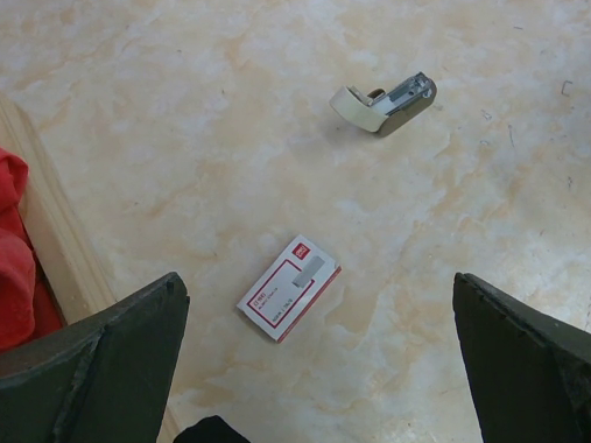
Depth estimate for pixel (x=520, y=41), please. Measure in cm. Answer: 37.4 centimetres.
How far is the small red-and-white box seen at (x=288, y=288) from where the picture was taken, in cm? Answer: 31.6 centimetres.
What's the camera's distance to pixel (x=578, y=391), in cm? Answer: 7.3 centimetres.
Of pixel (x=103, y=322) and pixel (x=113, y=231), is the latter farther from the camera? Reply YES or NO. Answer: YES.
Which one's further back, pixel (x=345, y=147) or pixel (x=92, y=384)? Answer: Pixel (x=345, y=147).
How far are pixel (x=520, y=41) and the small red-and-white box seen at (x=288, y=288) from each other, in cm? Answer: 28.3 centimetres.
In this photo, does pixel (x=448, y=138) lie less than 60 centimetres from the point the shot was taken from? Reply YES or NO. Answer: YES.
